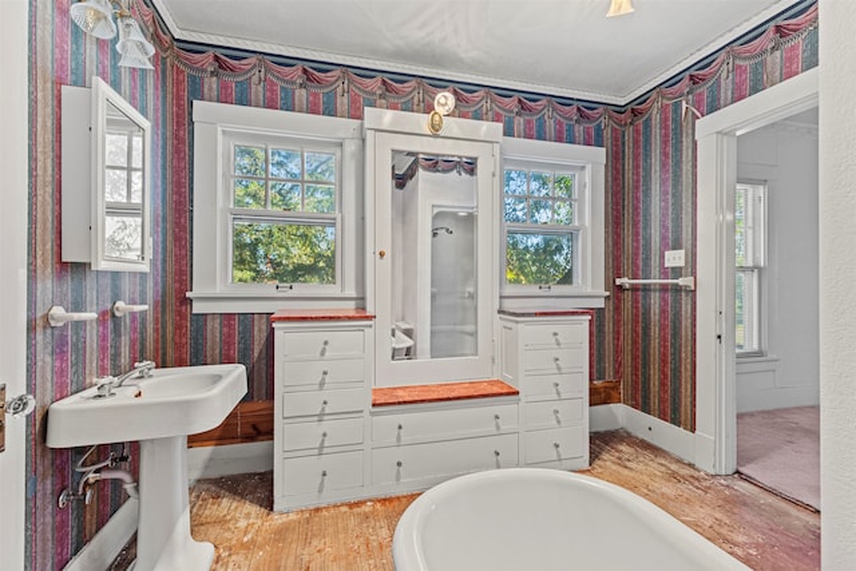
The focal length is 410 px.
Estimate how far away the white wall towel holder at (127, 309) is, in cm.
182.4
